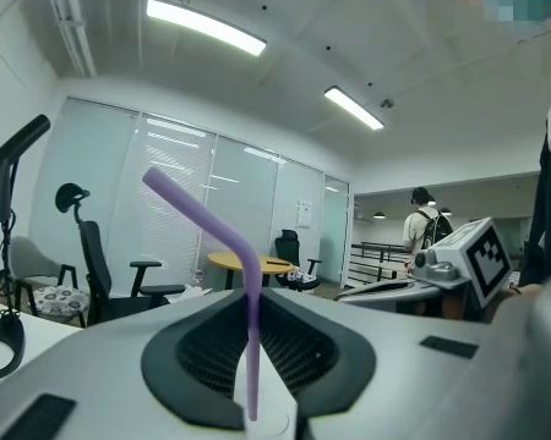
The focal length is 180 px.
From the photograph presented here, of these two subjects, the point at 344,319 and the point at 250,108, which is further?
the point at 250,108

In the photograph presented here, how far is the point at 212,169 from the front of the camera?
230.7 cm

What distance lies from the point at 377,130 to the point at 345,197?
5.498 feet

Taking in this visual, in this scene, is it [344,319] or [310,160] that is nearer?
[344,319]

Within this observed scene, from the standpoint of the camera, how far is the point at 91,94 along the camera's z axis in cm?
129.9

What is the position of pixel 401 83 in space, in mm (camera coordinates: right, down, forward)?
(2224, -2213, 2401)

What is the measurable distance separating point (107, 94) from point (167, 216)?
182.3cm

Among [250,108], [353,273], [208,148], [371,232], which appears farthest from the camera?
[371,232]

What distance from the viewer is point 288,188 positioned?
305.7cm

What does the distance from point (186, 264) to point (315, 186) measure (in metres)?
2.560

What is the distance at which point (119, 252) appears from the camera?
5.547ft

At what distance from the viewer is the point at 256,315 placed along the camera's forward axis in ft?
0.343

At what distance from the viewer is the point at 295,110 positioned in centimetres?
314.1

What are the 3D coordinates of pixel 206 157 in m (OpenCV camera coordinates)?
(-0.915, -0.841, 2.256)

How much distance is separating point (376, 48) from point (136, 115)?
11.279 ft

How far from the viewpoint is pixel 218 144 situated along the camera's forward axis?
7.674 feet

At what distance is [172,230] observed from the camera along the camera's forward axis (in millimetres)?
2046

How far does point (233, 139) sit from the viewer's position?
2.458 metres

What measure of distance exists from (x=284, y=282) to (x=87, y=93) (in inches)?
145.18

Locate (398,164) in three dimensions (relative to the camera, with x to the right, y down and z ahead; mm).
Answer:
(2472, -1040, 3313)

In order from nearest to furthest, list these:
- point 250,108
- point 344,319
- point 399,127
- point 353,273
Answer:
point 344,319 → point 250,108 → point 399,127 → point 353,273

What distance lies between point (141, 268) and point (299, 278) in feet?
6.376

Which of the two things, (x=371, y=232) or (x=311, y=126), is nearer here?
(x=311, y=126)
